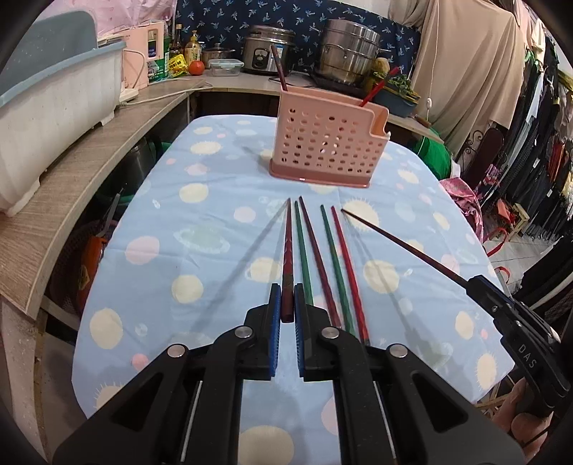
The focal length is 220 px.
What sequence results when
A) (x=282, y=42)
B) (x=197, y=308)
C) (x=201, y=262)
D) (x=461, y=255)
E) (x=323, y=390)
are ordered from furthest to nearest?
(x=282, y=42)
(x=461, y=255)
(x=201, y=262)
(x=197, y=308)
(x=323, y=390)

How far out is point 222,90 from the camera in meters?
0.624

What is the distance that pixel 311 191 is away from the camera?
34.8 cm

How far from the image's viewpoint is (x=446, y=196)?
1.474 ft

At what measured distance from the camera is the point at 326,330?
0.077 meters

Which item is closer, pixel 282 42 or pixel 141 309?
pixel 141 309

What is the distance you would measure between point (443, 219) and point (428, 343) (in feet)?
0.905

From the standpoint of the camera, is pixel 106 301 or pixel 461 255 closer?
pixel 106 301

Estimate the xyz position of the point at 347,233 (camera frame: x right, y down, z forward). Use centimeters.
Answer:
(8.5, 0.2, 30.2)

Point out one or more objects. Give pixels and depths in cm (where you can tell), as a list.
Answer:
- rice cooker [267, 50]
- dark red patterned chopstick [287, 250]
- pale dish bin [54, 107]
- maroon chopstick [317, 254]: 26.6 cm
- steel steamer pot [347, 50]: 67.3 cm

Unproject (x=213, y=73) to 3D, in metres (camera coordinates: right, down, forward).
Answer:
(-0.316, -0.682, 0.728)

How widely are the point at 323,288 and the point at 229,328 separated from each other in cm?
11.1

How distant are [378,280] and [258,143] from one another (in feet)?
1.137

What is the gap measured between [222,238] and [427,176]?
0.533 metres

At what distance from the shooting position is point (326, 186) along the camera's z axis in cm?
36.3

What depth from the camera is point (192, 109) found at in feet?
2.403

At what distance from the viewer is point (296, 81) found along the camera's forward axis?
2.808ft

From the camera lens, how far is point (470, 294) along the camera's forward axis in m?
0.138
